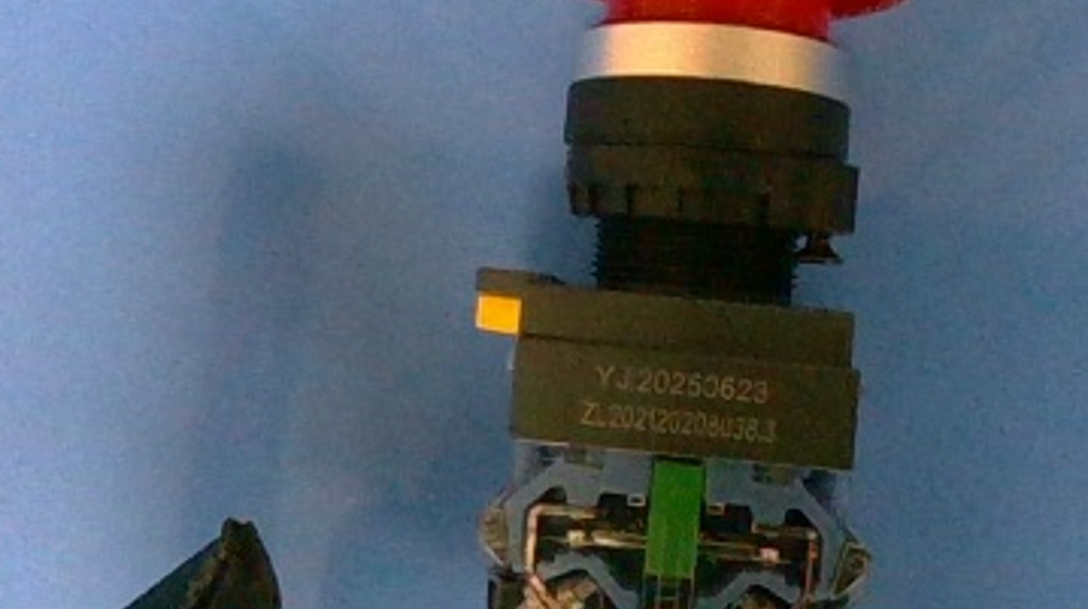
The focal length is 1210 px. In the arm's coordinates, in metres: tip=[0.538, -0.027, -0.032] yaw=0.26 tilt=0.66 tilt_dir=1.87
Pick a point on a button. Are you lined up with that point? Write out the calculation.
Button: pixel (677, 365)
Going straight down, the gripper lands at: (731, 538)
Offset right in the image: about -0.005 m
Offset up in the image: about 0.015 m
Image right, in the arm's axes = (cos(yaw), sin(yaw)) = (cos(0.26), sin(0.26)) = (0.966, 0.257)
Image up, in the arm's axes = (-sin(yaw), cos(yaw)) = (-0.257, 0.966)
Move = offset right * image right + offset up * image up = -0.005 * (0.966, 0.257) + 0.015 * (-0.257, 0.966) = (-0.009, 0.013) m
Target = tip + move = (0.538, -0.027) + (-0.009, 0.013) = (0.529, -0.014) m
Length of the move = sqrt((-0.009)^2 + 0.013^2) = 0.016 m
Lined up (within 0.02 m)? 0.016 < 0.02, so yes
